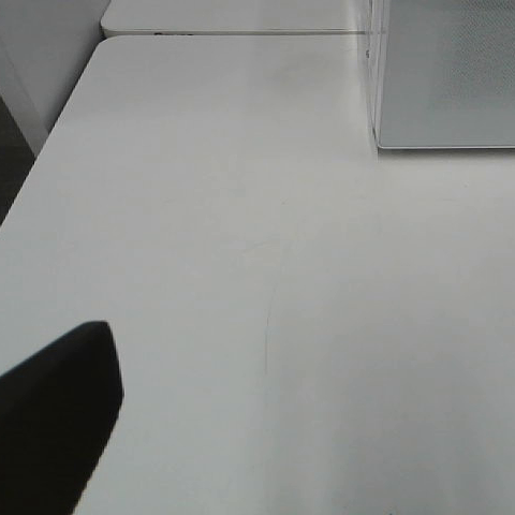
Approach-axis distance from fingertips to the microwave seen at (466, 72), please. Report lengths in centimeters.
Roughly 36.4 centimeters.
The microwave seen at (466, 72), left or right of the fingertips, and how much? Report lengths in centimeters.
That's 12.0 centimeters to the right.
